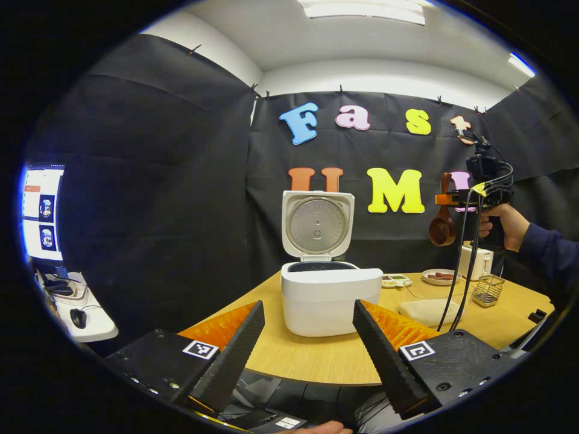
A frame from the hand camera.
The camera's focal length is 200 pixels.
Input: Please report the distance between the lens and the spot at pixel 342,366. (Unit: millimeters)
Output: Roughly 246 millimeters.
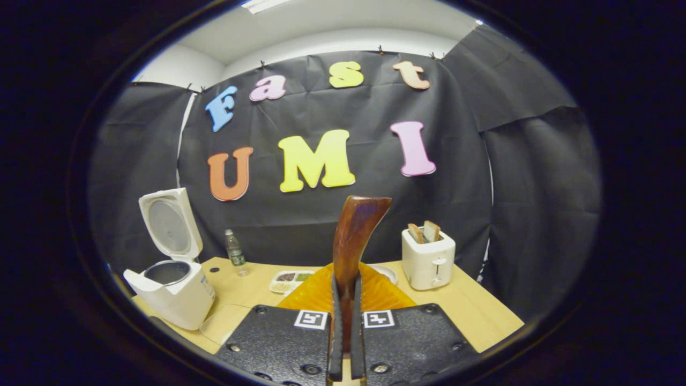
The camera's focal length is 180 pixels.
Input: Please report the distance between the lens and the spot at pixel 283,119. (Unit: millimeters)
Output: Roughly 778 millimeters.
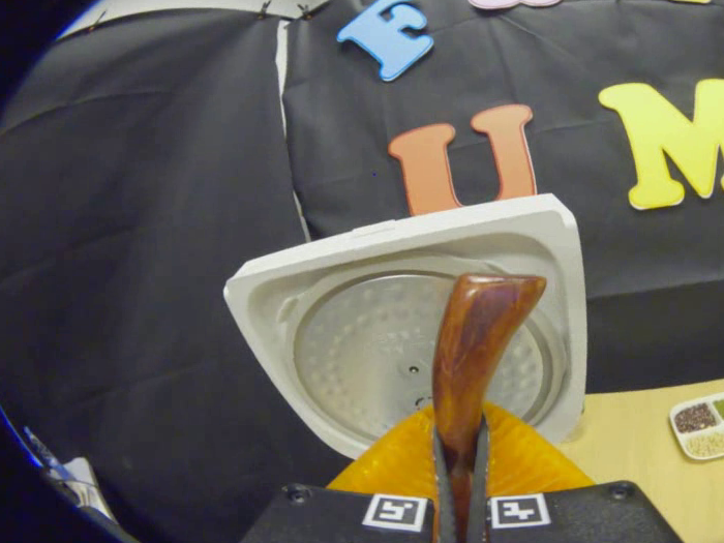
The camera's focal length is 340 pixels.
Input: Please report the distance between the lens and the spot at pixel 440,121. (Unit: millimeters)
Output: Roughly 624 millimeters.
